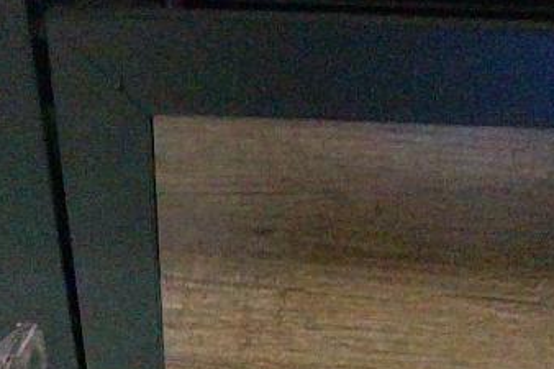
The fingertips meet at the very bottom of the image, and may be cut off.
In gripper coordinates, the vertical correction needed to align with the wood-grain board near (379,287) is 6.9 cm down.
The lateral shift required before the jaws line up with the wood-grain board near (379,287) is 3.9 cm to the right.
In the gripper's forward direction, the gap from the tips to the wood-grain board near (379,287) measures 10.9 cm.
